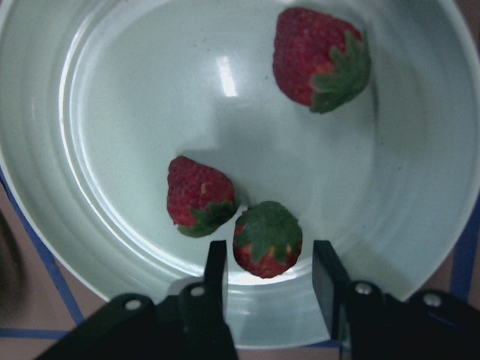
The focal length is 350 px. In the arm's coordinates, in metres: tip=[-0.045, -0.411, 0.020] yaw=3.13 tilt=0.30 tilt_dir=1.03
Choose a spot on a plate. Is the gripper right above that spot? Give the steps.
Plate: pixel (115, 88)
Going straight down, the gripper lands at: (271, 263)
Gap right in the image ≈ -0.072 m
Gap up in the image ≈ 0.074 m
Image right, in the arm's axes = (cos(yaw), sin(yaw)) = (cos(3.13), sin(3.13)) = (-1.000, 0.012)
Image up, in the arm's axes = (-sin(yaw), cos(yaw)) = (-0.012, -1.000)
Move = gap right · image right + gap up · image up = -0.072 · (-1.000, 0.012) + 0.074 · (-0.012, -1.000) = (0.071, -0.075) m
New position = tip + move = (-0.045, -0.411) + (0.071, -0.075) = (0.026, -0.486) m
Length of the move = √(0.071² + (-0.075)²) = 0.103 m
Lined up (within 0.02 m)? 0.103 ≥ 0.02, so no
